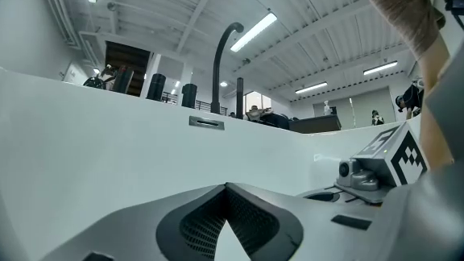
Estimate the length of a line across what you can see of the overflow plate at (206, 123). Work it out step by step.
Actual size ≈ 11.2 cm
Edges: (188, 120), (224, 126)
Size in the image = √((224 − 188)² + (126 − 120)²) = 36 px
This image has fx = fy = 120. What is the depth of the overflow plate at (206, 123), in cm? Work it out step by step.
Distance = focal length × actual size ÷ size in the image = 120 × 11.2 ÷ 36 = 37.3 cm
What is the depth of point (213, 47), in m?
2.870
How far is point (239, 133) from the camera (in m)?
0.414
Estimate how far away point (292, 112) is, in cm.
589.9
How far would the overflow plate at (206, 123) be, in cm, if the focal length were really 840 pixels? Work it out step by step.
Distance = focal length × actual size ÷ size in the image = 840 × 11.2 ÷ 36 = 261.3 cm
